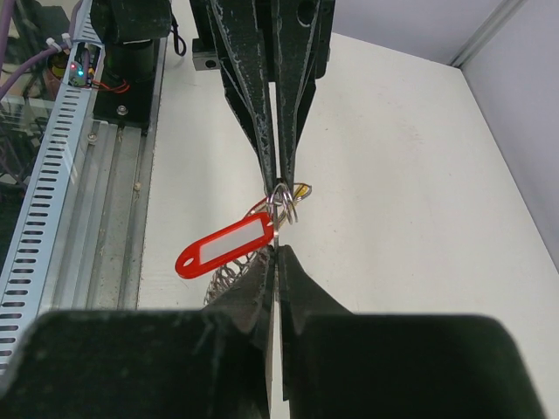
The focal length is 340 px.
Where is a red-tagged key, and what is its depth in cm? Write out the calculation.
Location: (249, 235)
Endpoints: (175, 270), (272, 223)
Size in the image = √((272 - 175)² + (270 - 223)²) = 108 px
Real size ≈ 4.8 cm
Depth = focal length × real size / size in the image = 340 × 4.8 / 108 = 15.1 cm
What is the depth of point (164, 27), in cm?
41.8
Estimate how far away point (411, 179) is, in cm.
59.5
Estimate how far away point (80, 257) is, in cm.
36.5
